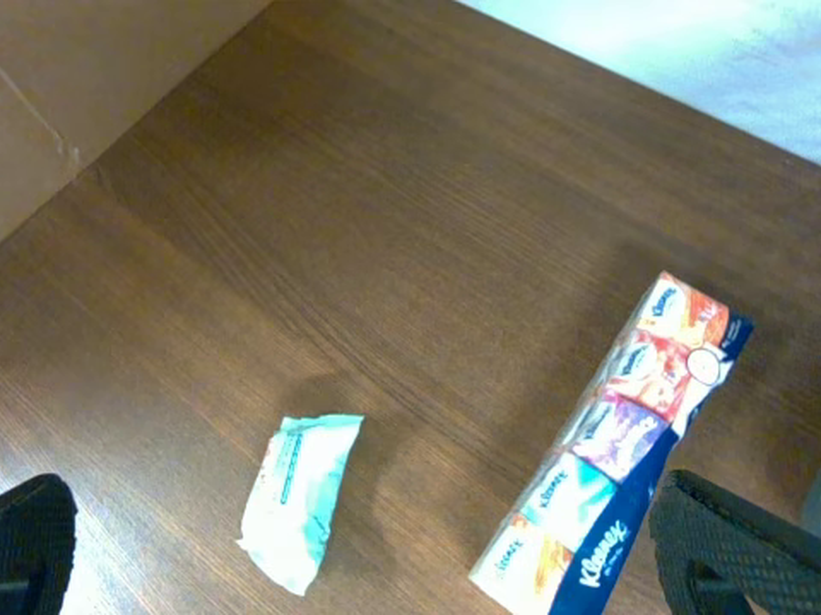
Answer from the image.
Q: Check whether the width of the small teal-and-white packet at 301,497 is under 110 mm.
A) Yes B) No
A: A)
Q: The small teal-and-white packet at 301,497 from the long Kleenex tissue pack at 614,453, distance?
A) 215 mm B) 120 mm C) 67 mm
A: A)
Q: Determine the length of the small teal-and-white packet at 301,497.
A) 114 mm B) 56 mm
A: A)
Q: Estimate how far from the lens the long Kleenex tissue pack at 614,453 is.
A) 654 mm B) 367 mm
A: B)
